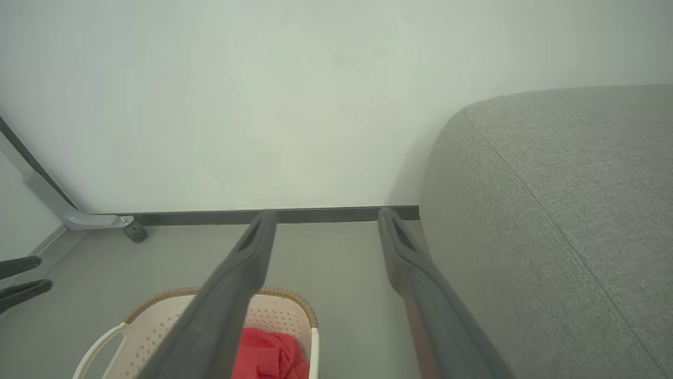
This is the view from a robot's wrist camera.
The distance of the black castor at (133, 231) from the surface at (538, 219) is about 88 cm.
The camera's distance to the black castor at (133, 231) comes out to 70 cm.
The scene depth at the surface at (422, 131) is 51 cm.
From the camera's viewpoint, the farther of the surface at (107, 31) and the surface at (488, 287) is the surface at (107, 31).
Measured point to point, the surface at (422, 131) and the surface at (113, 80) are 63 cm apart.
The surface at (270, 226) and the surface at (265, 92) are 46 cm apart.
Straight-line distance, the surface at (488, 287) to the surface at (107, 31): 71 cm.
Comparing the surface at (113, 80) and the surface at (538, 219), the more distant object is the surface at (113, 80).
